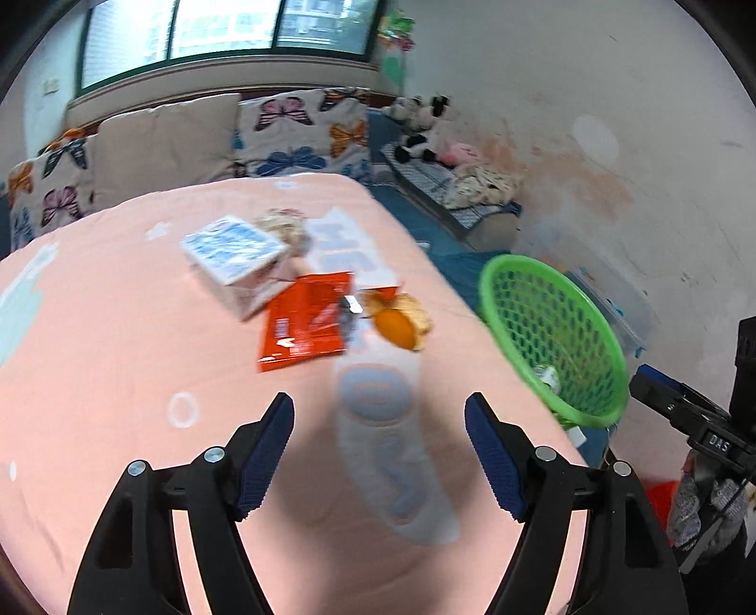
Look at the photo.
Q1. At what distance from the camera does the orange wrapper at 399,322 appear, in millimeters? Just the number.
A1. 238

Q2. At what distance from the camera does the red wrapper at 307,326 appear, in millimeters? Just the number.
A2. 226

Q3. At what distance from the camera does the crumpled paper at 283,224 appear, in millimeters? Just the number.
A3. 267

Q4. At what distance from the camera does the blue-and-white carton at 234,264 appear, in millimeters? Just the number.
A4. 208

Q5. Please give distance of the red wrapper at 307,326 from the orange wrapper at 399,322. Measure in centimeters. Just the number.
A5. 7.5

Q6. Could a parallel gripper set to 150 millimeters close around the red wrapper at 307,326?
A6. yes

